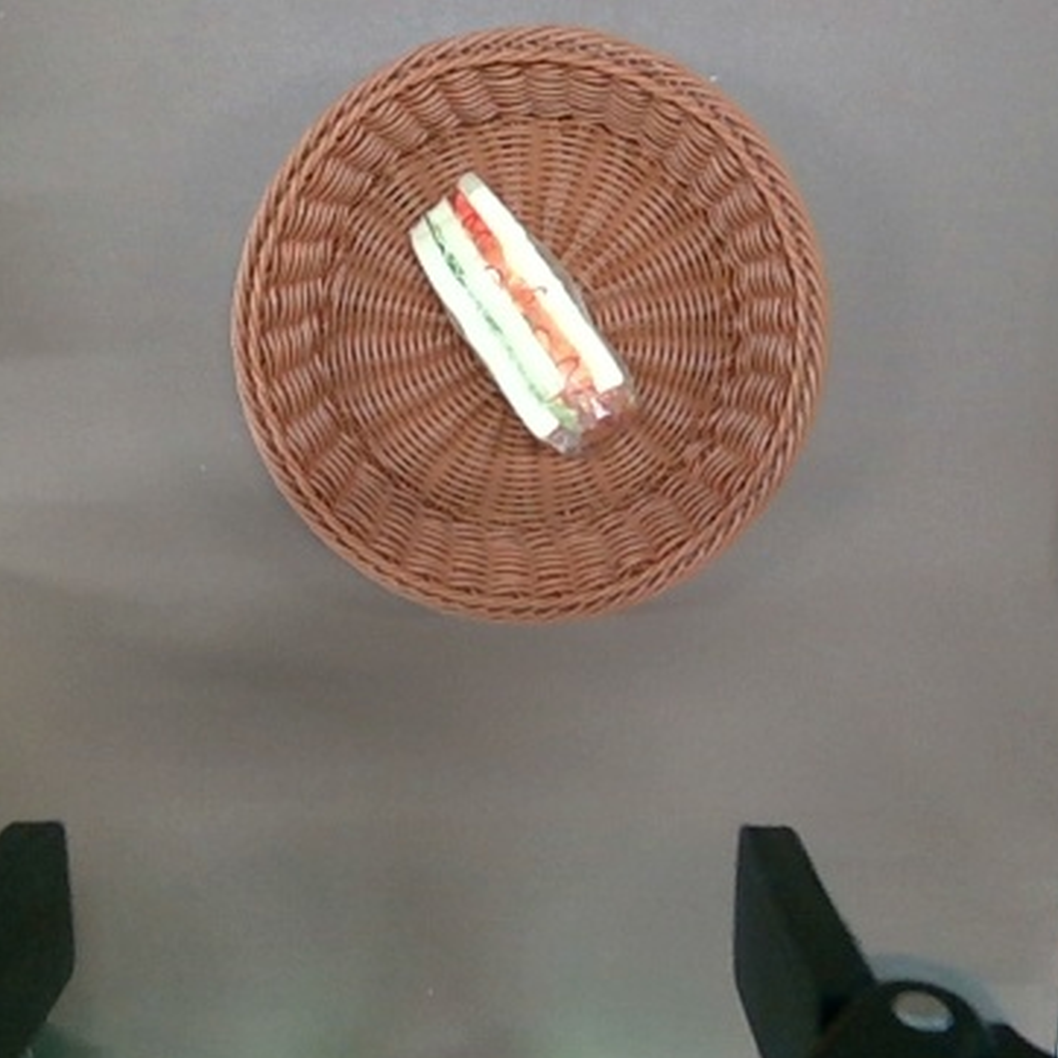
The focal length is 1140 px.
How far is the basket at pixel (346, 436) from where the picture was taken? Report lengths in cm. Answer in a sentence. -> In this image, the depth of the basket at pixel (346, 436) is roughly 60.8 centimetres.
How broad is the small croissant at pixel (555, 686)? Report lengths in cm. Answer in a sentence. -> This photo doesn't show any small croissant.
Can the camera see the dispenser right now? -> no
